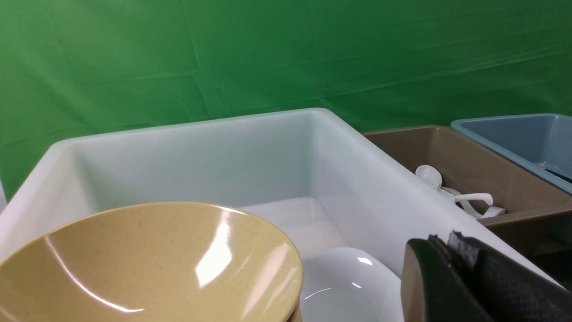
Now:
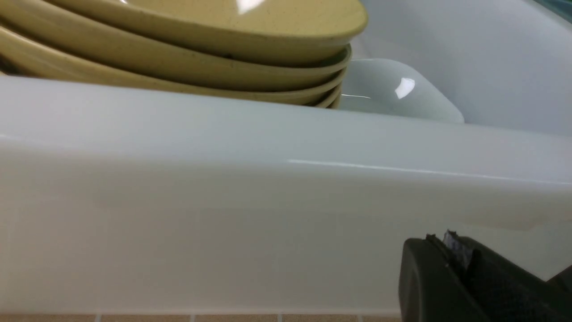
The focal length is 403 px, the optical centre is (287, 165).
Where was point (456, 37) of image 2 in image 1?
[387, 218]
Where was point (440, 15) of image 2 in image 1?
[370, 197]
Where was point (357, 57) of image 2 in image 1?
[319, 226]
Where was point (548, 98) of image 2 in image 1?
hidden
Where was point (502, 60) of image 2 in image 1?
hidden
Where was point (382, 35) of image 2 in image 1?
[334, 205]
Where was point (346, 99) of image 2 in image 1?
[313, 294]
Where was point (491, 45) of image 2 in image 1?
[413, 230]
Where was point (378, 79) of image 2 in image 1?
[336, 269]
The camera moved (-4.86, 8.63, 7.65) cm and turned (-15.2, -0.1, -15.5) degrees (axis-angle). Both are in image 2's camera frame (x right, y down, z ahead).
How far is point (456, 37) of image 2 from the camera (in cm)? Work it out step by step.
Match in image 1: (387, 218)
Lens distortion: small
Corrected for the turn = (387, 218) rotated by (15.2, 0.1, 15.5) degrees = (384, 137)
Parallax in y = 137 - 37 = 100 px
Pixels from centre = 137 - 165 = -28 px
Depth = (focal length × move down - pixels from centre × move ahead) / parallax = (403 × 8.63 - (-28) × 7.65) / 100 = (3477.89 - (-214.2)) / 100 = 3692.09 / 100 = 36.9 cm
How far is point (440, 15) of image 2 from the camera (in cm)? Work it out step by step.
Match in image 1: (370, 197)
Lens distortion: small
Corrected for the turn = (370, 197) rotated by (15.2, 0.1, 15.5) degrees = (374, 112)
Parallax in y = 112 - 15 = 97 px
Pixels from centre = 112 - 165 = -53 px
Depth = (focal length × move down - pixels from centre × move ahead) / parallax = (403 × 8.63 - (-53) × 7.65) / 97 = (3477.89 - (-405.45)) / 97 = 3883.34 / 97 = 40.0 cm
